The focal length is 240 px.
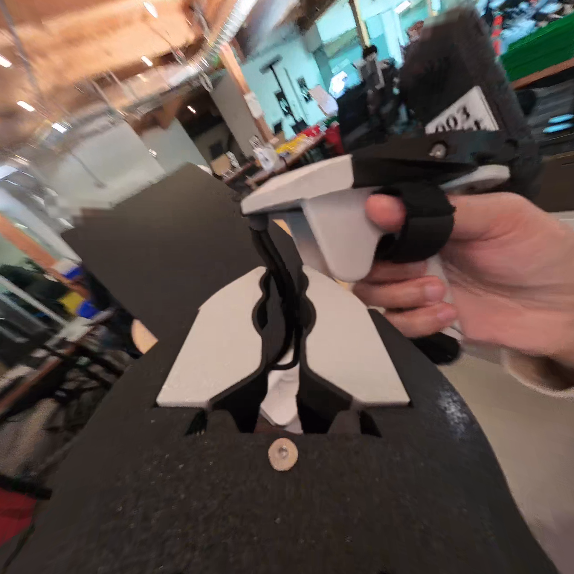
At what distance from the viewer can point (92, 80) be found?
388.7 centimetres

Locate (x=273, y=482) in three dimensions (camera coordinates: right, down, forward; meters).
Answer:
(-0.002, 0.037, 0.045)

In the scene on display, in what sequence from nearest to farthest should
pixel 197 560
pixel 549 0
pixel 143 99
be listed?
pixel 197 560, pixel 549 0, pixel 143 99

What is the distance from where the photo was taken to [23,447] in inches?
92.98

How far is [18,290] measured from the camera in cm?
419.7

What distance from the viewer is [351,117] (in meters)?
2.538

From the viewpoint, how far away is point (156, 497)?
0.043m

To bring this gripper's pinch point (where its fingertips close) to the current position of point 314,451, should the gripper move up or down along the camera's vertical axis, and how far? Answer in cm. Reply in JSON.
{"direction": "down", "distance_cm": 4.3}

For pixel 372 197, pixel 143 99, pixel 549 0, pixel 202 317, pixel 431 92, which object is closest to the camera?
pixel 202 317

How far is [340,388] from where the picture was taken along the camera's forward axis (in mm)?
66

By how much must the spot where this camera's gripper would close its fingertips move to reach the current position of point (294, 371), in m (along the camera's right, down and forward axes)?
(0.017, 0.197, 0.390)

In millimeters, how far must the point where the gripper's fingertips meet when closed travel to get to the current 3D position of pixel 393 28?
7371

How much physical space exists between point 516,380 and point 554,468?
0.104m

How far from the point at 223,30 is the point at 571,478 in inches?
235.84

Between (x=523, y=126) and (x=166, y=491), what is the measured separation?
0.226 m

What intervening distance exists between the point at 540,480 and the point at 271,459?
1.299 feet

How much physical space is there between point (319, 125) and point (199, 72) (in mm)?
3470

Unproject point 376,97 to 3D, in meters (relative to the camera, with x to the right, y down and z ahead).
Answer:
(1.024, -2.163, 2.746)

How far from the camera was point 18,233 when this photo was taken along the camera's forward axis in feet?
11.166

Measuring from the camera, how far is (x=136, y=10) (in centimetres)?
369.2

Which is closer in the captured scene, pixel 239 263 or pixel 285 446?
pixel 285 446

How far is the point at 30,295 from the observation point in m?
4.362

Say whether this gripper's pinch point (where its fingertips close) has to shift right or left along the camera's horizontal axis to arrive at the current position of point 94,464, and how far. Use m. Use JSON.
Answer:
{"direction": "left", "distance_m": 0.039}

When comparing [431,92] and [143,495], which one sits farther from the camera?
[431,92]

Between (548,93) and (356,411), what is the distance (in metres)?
4.019

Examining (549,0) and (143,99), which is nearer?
(549,0)

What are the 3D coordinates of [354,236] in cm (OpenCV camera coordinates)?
(3.4, -2.5, 12.0)
